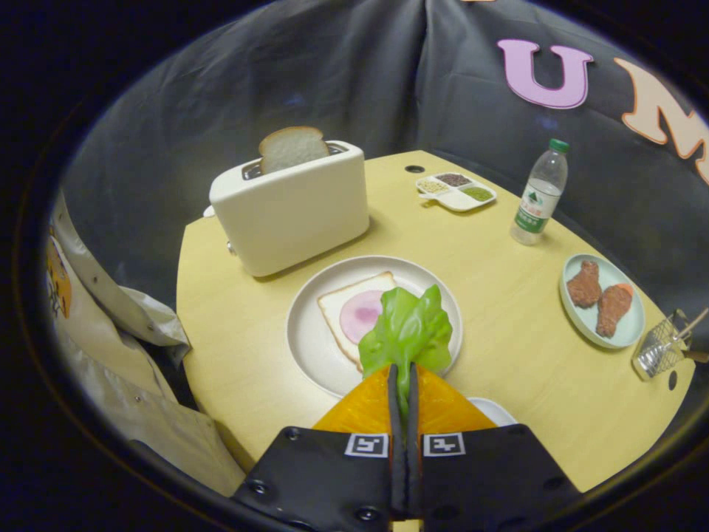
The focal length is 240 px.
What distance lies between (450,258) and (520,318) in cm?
15.2

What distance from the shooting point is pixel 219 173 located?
649mm

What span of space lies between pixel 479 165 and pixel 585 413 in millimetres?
752

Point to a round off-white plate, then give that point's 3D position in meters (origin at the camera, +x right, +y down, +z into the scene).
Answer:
(312, 347), at (-0.052, 0.107, 0.266)

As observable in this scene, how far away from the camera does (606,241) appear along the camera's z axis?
336 millimetres

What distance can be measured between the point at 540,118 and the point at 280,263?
0.678m

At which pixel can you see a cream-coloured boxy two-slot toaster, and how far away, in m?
(290, 210), 0.300 m

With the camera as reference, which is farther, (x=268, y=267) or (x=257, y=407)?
(x=268, y=267)

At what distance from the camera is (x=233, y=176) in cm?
28.4

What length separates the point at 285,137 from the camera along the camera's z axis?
273 mm

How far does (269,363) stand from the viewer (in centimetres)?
26.9

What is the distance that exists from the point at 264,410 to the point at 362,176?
1.202 ft

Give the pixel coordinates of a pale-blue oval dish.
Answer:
[626,325]

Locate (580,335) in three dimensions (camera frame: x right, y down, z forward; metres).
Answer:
(0.315, 0.115, 0.218)

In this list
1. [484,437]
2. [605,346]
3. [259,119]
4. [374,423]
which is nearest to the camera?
[484,437]

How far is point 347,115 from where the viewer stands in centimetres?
65.3

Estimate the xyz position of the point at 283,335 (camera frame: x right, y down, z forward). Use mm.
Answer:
(-96, 101, 295)

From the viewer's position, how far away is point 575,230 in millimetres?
420

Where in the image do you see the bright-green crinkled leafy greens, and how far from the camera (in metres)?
[408, 329], 0.143 metres

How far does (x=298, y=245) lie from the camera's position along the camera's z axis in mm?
348

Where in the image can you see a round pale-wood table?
(512, 325)

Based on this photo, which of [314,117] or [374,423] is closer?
[374,423]
